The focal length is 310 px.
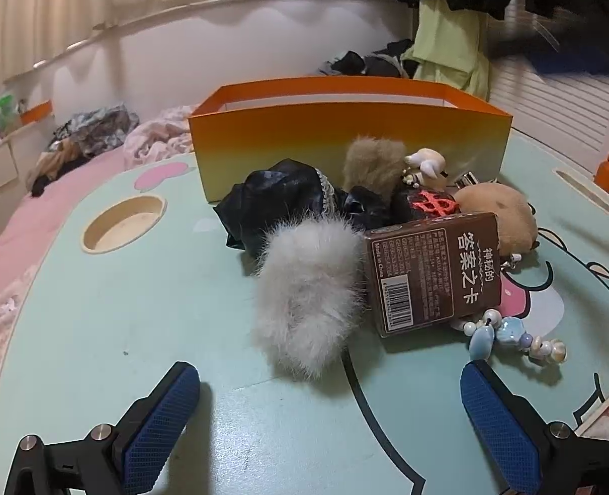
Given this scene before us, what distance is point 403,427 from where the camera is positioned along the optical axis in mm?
89

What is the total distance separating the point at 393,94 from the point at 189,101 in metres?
1.23

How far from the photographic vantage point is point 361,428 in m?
0.09

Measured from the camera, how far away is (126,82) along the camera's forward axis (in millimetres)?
1100

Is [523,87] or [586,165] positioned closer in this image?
[586,165]

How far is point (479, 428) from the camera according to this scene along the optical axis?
0.07m

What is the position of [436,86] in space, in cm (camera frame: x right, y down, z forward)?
(13.4, -17.4, 27.4)

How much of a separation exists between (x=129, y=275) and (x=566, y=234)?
298 millimetres

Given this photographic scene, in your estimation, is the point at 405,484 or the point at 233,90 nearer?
the point at 405,484

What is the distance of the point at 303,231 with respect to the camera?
10.5 cm

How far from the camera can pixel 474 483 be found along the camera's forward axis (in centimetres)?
6.7

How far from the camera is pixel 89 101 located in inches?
42.62

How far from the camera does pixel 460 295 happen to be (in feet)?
0.35

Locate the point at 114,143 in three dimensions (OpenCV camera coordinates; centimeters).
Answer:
(-84.1, -47.4, 112.7)

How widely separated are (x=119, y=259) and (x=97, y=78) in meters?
1.46

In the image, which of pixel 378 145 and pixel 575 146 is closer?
pixel 378 145

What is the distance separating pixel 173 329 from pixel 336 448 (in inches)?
3.46

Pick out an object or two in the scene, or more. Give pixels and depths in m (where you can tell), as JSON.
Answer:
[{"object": "orange box", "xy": [351, 135], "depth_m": 0.186}, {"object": "mint cartoon table", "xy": [129, 336], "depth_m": 0.127}, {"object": "orange bottle", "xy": [607, 170]}, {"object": "bead string", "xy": [512, 336]}, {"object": "round hollow", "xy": [124, 223], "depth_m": 0.234}]
